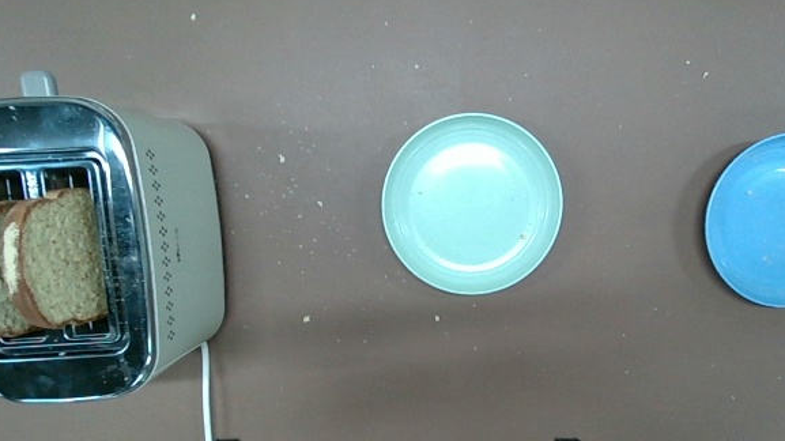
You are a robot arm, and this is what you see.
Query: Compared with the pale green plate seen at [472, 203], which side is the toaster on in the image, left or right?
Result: left
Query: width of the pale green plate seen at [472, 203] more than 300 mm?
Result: no
